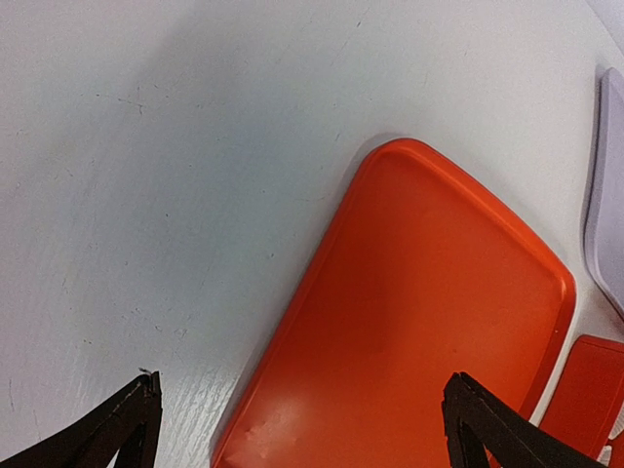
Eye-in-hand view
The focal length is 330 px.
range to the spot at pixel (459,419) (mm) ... 80
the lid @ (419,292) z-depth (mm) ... 145
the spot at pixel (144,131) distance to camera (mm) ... 116
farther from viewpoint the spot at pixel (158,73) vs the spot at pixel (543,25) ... spot at pixel (543,25)
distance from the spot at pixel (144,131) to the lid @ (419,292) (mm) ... 137
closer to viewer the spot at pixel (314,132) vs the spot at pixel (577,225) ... spot at pixel (314,132)
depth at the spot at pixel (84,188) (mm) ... 110
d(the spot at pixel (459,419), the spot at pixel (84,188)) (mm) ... 154
